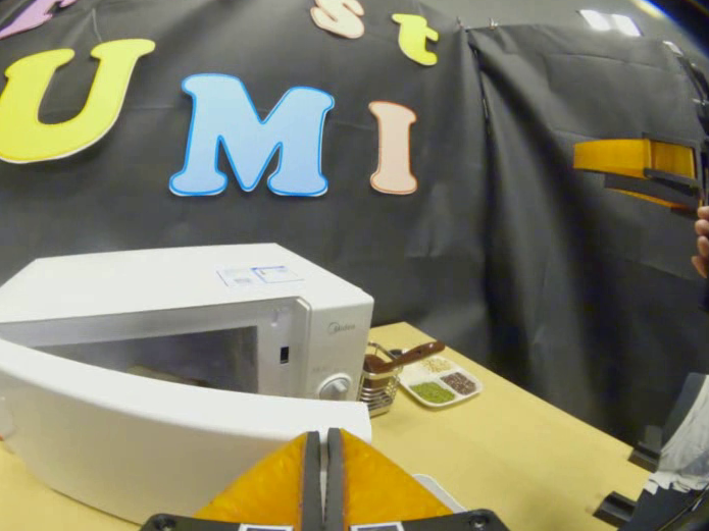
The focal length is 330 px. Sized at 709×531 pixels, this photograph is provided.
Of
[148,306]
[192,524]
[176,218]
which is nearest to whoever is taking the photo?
[192,524]

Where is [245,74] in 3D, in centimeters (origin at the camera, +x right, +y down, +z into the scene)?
(-22.4, -48.8, 57.7)

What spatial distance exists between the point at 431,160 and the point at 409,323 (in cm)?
56.8

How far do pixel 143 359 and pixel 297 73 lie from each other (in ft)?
2.460

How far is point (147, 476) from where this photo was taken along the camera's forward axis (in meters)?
0.117

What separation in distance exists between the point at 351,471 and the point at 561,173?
0.992m

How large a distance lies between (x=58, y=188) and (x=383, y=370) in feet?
2.237

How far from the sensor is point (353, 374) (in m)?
0.368

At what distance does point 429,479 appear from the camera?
1.088ft

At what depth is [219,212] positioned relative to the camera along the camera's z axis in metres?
0.629

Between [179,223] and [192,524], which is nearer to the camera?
[192,524]

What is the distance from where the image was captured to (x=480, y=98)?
91.6 centimetres

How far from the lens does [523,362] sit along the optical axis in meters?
0.918

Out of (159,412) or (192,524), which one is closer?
(192,524)

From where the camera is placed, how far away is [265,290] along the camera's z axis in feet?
1.049

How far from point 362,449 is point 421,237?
88.6 cm

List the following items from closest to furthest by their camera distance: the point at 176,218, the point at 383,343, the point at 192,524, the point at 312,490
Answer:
the point at 192,524, the point at 312,490, the point at 176,218, the point at 383,343

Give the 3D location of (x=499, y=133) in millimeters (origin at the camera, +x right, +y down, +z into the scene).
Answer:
(469, -486, 891)

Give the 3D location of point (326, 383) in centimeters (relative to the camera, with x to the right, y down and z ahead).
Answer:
(-2.9, 15.2, 34.6)

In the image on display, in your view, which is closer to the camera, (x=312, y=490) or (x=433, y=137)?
(x=312, y=490)

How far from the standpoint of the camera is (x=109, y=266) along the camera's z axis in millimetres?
348

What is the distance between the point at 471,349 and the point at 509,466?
2.163 ft

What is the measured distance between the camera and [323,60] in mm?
676
